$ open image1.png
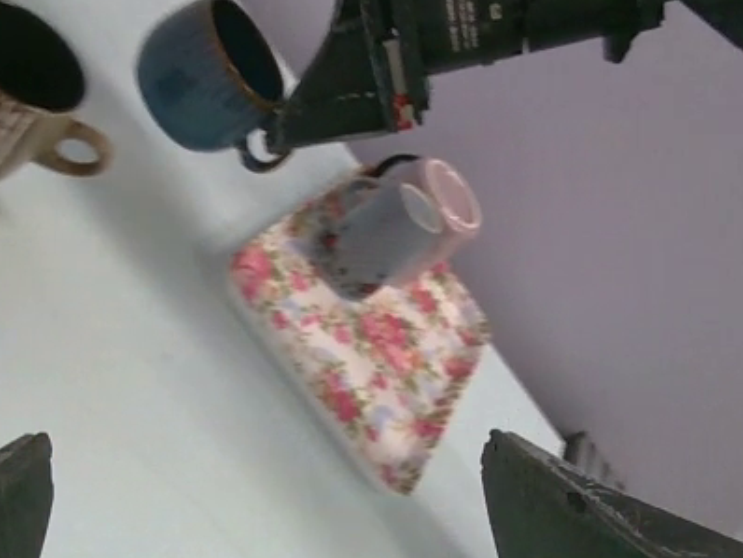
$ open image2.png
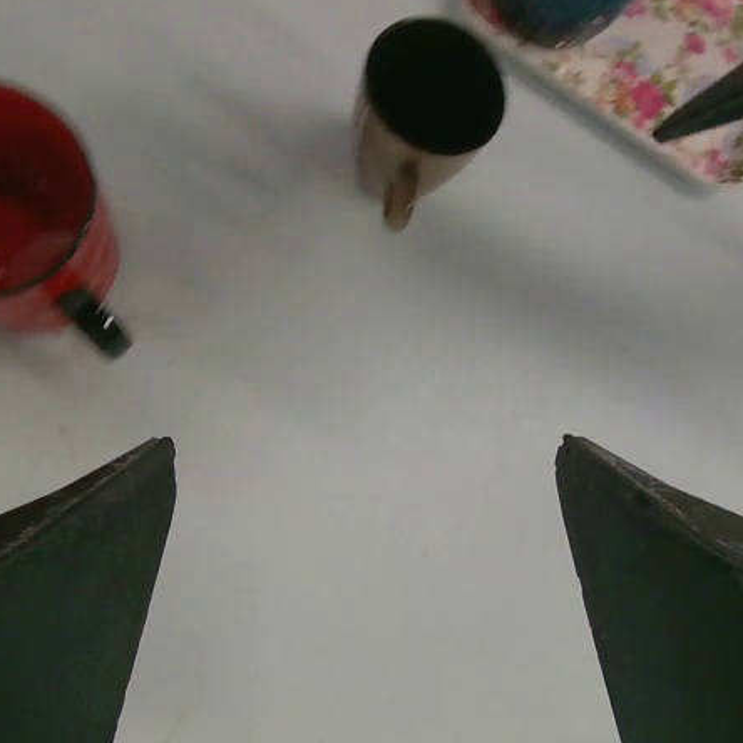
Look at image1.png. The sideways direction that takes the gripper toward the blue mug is left.
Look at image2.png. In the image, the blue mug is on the right.
